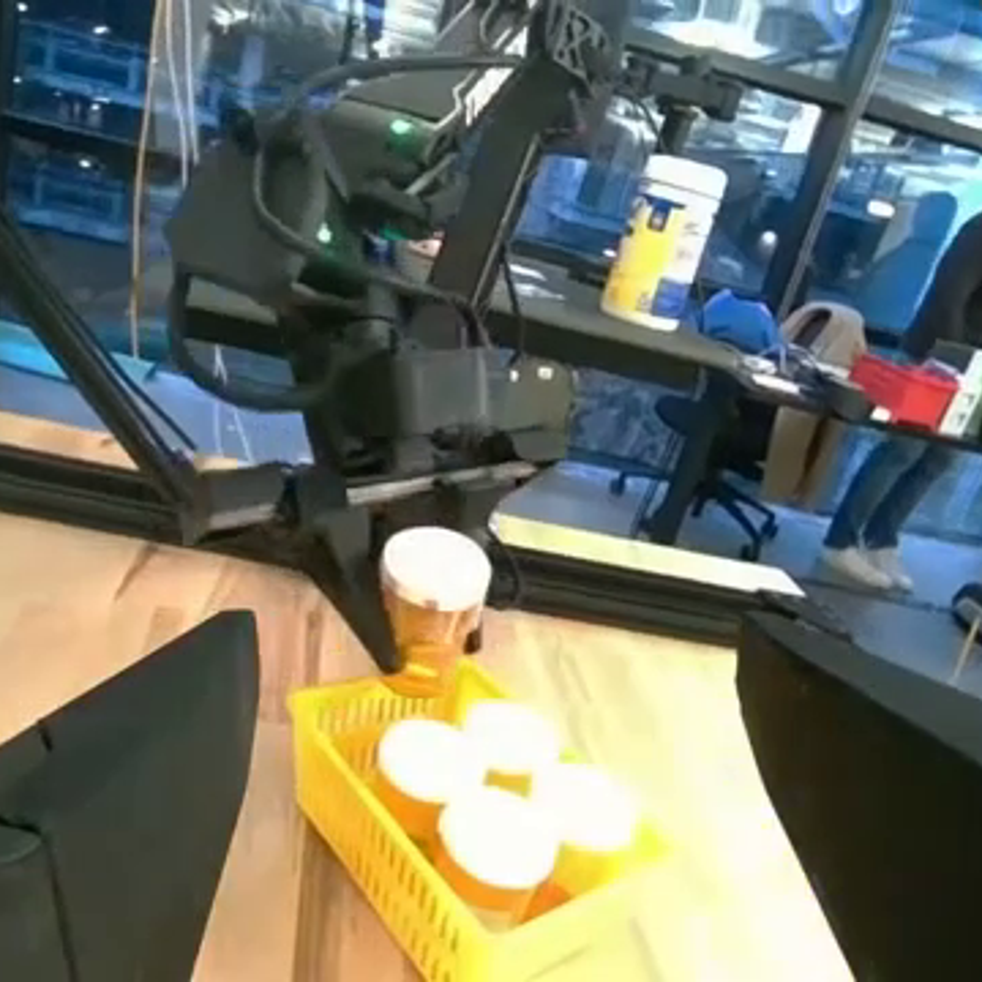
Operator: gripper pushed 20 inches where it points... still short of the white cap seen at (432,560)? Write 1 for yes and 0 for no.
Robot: 0
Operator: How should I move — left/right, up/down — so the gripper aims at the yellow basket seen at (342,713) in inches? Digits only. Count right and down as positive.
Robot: -2.0, 7.2
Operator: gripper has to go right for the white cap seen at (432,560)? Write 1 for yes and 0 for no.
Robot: 0
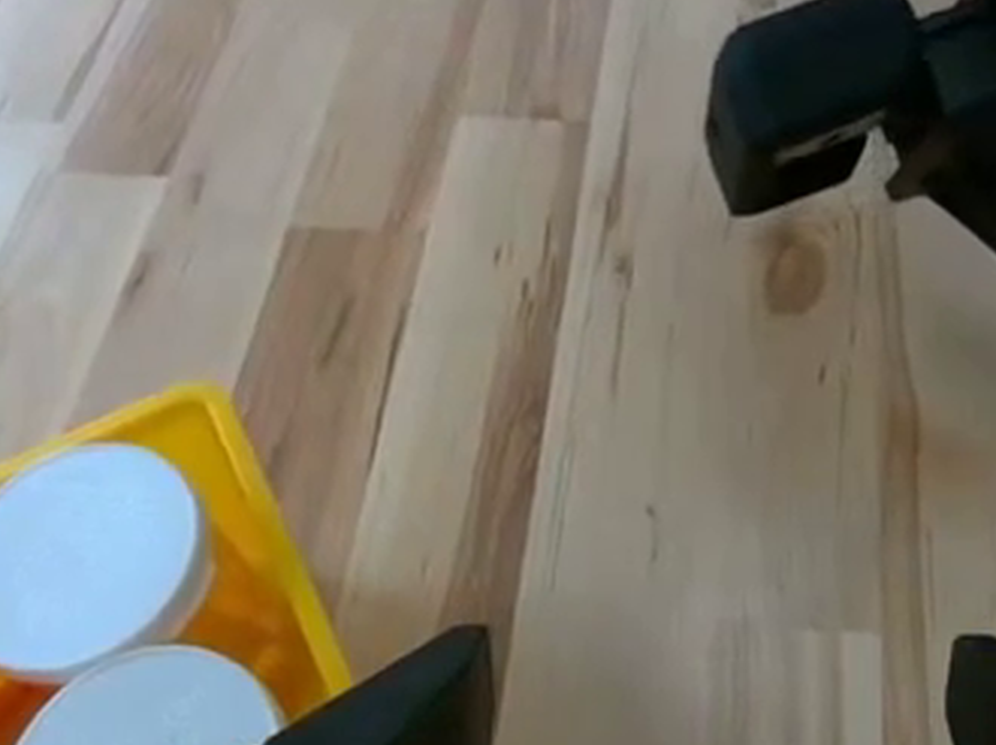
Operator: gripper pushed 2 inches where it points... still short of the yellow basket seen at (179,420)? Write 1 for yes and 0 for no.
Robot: 1
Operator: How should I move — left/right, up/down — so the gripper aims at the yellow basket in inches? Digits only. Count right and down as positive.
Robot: -4.2, -0.2
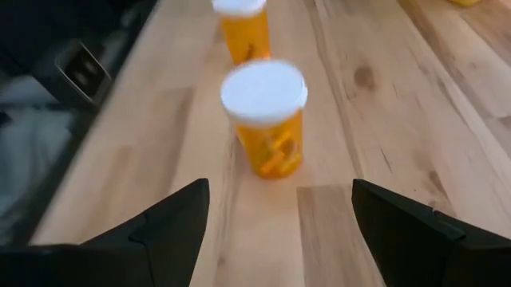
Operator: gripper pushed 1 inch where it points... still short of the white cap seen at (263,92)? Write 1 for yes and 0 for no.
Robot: 1
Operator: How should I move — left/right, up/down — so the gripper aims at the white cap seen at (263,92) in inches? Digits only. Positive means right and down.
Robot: -0.4, -1.3
